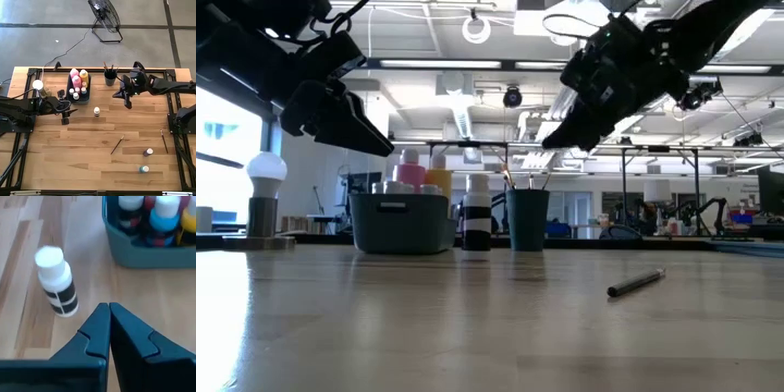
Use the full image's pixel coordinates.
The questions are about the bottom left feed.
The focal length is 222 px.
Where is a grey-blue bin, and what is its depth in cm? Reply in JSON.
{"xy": [189, 255], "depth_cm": 27.4}
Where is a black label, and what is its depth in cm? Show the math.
Location: (68, 295)
Edge pixels: (50, 303), (75, 295)
Size in pixels = sqrt((75 - 50)^2 + (303 - 295)^2) = 26 px
Real size ≈ 2.9 cm
Depth = focal length * real size / size in pixels = 222 * 2.9 / 26 = 24.8 cm
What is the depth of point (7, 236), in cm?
37.9
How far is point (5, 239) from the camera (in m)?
0.38
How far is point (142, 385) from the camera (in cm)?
5.9
